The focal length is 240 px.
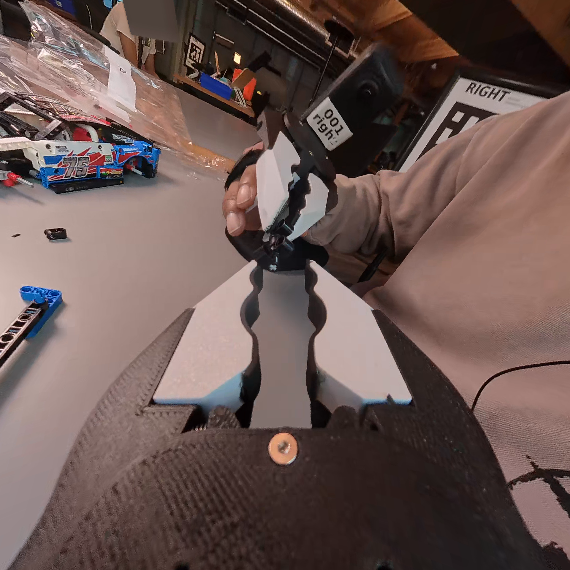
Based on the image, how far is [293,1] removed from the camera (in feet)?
15.119

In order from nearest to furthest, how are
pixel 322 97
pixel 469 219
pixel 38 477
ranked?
pixel 38 477
pixel 322 97
pixel 469 219

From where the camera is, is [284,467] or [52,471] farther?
[52,471]

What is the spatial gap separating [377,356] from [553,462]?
0.159m

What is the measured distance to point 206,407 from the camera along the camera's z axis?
0.063 meters

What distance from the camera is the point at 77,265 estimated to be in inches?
8.53

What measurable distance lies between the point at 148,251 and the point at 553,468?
365 millimetres

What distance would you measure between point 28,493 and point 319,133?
0.319 m

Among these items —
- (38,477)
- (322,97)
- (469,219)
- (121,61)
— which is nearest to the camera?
(38,477)

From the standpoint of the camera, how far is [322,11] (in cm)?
473.9

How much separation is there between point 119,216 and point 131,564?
34.2 centimetres

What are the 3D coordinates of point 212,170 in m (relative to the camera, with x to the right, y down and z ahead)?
(-0.169, -0.266, 0.556)

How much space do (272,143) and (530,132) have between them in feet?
0.877

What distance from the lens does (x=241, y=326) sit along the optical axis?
3.40 inches

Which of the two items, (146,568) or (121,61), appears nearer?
(146,568)

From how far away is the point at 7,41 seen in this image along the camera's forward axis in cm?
37.4

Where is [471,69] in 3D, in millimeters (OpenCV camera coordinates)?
(451, -523, 579)

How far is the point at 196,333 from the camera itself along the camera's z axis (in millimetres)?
83

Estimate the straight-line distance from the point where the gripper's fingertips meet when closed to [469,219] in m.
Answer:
0.222

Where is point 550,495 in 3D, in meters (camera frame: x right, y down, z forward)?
(0.147, 0.116, 0.133)

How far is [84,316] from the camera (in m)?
0.184

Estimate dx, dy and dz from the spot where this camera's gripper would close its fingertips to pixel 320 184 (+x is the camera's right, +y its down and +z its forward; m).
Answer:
(0.032, -0.075, 0.059)

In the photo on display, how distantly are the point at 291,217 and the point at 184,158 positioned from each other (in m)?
0.498

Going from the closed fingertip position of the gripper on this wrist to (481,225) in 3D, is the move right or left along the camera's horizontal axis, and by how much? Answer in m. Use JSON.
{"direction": "right", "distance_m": 0.194}

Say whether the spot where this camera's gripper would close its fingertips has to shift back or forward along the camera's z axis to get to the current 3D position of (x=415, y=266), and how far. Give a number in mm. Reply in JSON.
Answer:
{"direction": "forward", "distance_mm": 122}

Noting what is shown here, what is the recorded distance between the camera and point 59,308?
0.181 metres
